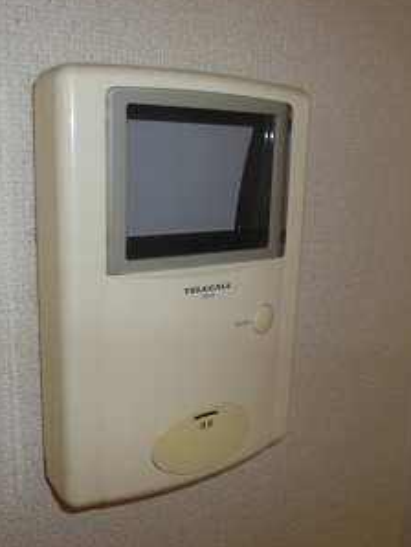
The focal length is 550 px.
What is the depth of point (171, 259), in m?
0.29
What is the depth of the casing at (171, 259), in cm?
31.6
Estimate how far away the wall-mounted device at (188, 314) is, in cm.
31.6
